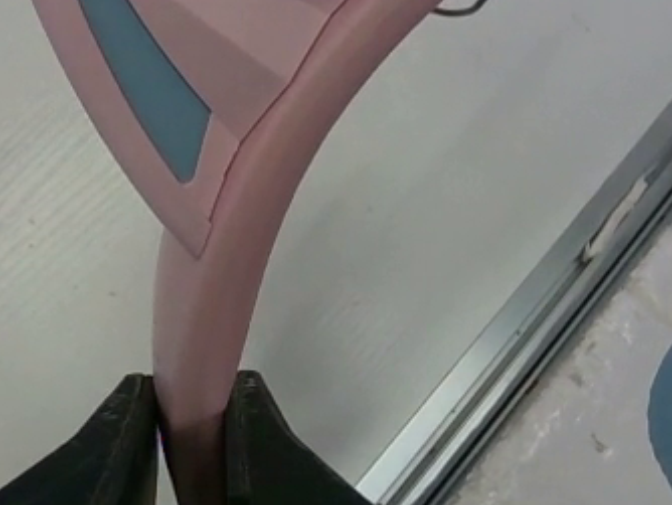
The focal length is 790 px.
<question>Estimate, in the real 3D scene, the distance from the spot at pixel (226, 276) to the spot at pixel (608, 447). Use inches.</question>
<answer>13.7 inches</answer>
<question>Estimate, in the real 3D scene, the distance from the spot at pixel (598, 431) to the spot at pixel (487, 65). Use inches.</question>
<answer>7.7 inches</answer>
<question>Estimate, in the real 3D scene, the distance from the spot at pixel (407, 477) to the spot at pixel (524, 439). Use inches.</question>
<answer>2.5 inches</answer>
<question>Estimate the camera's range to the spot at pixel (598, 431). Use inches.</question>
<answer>16.0 inches</answer>
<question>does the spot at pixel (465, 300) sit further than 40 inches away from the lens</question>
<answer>no</answer>
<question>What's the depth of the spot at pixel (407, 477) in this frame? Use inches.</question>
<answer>14.8 inches</answer>
